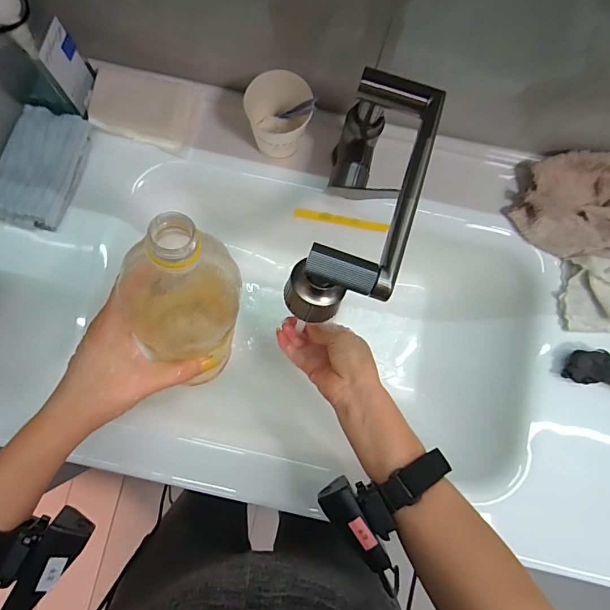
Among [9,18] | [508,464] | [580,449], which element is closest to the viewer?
[9,18]

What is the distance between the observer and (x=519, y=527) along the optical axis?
58.5cm

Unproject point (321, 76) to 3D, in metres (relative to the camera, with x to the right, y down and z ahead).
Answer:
(0.021, -0.291, 0.522)

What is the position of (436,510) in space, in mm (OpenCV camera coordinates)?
(104, 162, 331)

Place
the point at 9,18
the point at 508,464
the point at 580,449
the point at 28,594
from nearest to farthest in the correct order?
1. the point at 28,594
2. the point at 9,18
3. the point at 508,464
4. the point at 580,449

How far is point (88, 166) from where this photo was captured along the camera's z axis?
0.482 metres

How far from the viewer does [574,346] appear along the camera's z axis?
50.0 centimetres

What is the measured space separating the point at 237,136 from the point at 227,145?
17 millimetres

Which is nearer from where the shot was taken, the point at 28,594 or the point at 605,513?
the point at 28,594

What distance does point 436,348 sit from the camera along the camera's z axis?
0.582m

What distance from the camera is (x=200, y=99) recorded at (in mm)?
501

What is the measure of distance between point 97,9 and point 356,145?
36.7 centimetres

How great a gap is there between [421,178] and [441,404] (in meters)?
0.331

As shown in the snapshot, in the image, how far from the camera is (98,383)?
0.289 metres

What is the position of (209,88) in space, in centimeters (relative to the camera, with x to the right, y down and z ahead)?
(-11.9, -26.8, 50.1)

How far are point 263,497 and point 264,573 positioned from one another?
0.267 feet

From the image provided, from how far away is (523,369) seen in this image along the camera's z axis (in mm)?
504

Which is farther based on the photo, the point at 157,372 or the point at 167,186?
the point at 167,186

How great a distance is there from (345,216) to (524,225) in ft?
0.694

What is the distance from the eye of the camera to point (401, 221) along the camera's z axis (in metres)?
0.336

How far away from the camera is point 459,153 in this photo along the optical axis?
0.536m

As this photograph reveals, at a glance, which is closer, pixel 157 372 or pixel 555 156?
pixel 157 372

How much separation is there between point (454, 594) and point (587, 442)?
1.072 feet
